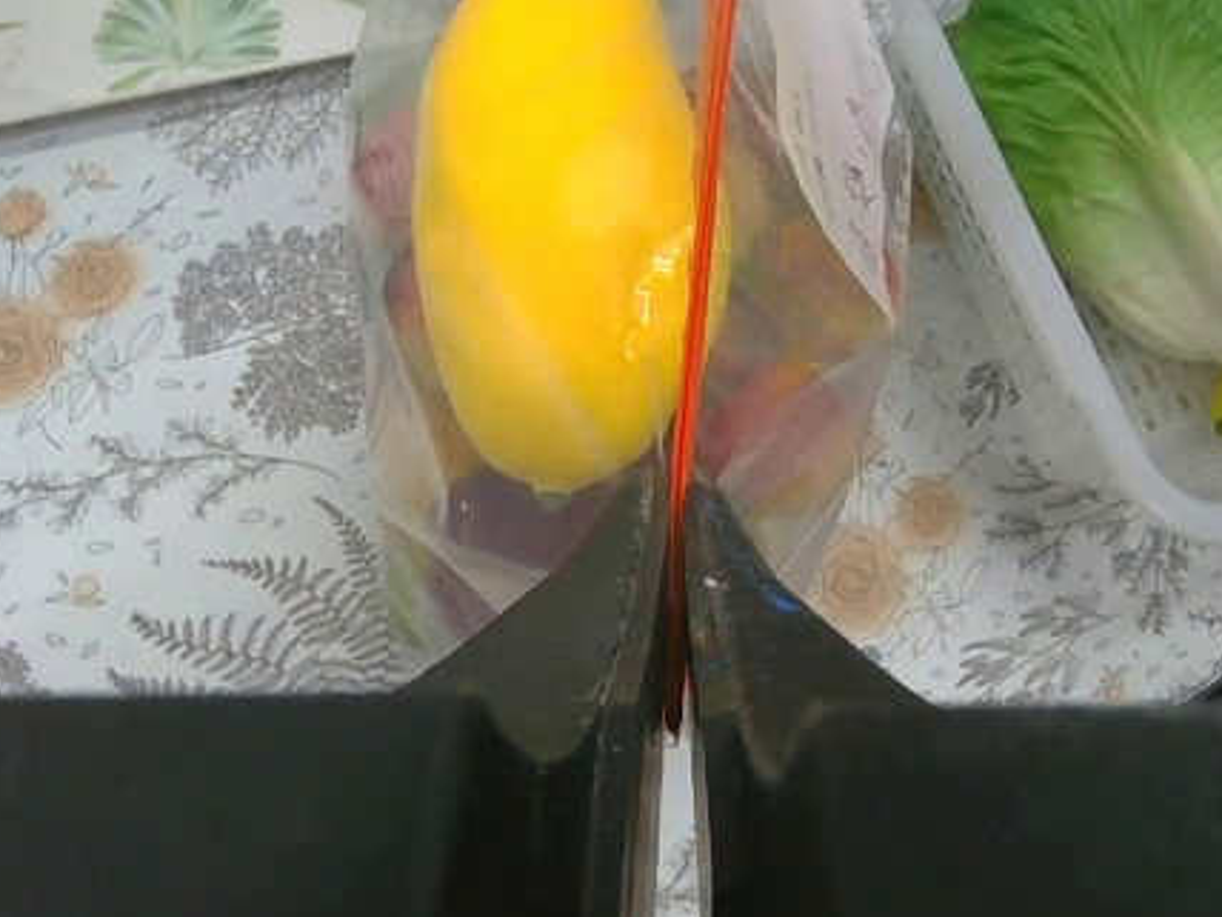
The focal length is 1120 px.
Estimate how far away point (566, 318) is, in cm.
17.6
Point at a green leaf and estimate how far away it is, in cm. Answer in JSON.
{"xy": [172, 21], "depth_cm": 44.7}
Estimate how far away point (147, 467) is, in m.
0.40
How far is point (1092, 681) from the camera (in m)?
0.44
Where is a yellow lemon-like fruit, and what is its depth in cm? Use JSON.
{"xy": [552, 212], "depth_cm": 18.3}
